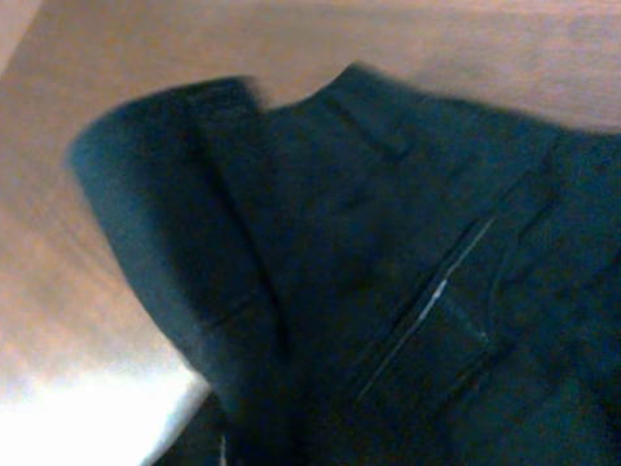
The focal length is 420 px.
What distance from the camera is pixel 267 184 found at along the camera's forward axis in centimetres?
28.9

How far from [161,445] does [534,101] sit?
0.30 m

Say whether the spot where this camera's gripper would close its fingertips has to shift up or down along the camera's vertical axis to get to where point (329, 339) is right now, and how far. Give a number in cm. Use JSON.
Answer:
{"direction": "down", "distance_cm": 2.8}

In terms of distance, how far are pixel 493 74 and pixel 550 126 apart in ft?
0.16

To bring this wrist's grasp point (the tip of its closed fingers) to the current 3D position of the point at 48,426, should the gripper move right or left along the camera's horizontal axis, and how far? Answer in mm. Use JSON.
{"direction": "left", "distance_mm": 190}

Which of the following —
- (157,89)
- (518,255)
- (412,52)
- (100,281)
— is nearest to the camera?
(518,255)

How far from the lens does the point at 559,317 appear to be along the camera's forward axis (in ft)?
0.69

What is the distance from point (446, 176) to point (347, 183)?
60 mm

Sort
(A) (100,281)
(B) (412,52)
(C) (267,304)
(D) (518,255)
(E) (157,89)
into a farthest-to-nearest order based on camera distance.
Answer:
(E) (157,89) > (A) (100,281) > (B) (412,52) > (C) (267,304) > (D) (518,255)

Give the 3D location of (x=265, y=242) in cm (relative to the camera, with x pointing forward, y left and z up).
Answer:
(27.8, 3.0, -0.6)

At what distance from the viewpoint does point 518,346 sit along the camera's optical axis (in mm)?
213

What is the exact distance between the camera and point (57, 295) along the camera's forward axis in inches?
13.47

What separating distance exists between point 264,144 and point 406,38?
121mm

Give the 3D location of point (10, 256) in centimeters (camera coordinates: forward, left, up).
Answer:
(38.7, 29.8, -2.4)

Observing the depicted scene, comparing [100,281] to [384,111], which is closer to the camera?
[384,111]

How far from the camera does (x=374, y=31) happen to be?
30.7 centimetres

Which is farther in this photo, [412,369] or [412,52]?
[412,52]

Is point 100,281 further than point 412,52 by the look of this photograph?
Yes

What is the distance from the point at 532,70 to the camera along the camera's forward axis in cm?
25.4

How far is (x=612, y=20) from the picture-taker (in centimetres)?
24.6

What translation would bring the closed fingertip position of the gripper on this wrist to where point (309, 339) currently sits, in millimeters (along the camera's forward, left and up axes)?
(159, -9, -29)

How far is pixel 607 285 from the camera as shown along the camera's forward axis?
207mm

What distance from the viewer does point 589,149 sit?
0.742 ft

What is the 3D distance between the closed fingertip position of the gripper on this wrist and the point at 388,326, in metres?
0.15

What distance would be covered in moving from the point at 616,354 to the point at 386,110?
0.579ft

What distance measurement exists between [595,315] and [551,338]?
0.02m

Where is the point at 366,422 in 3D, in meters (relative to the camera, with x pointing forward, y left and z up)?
(0.226, -0.029, -0.100)
